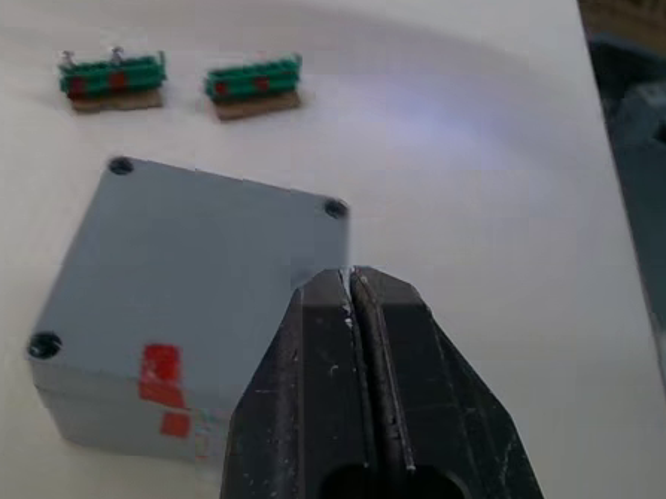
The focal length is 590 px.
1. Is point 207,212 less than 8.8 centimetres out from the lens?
Nope
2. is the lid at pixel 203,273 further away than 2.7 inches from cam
Yep
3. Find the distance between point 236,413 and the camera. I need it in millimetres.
Approximately 67 millimetres
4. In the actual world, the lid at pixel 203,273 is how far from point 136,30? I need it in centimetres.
Approximately 19.7 centimetres
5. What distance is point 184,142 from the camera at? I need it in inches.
Approximately 10.2 inches
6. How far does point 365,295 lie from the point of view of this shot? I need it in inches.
Approximately 3.1 inches
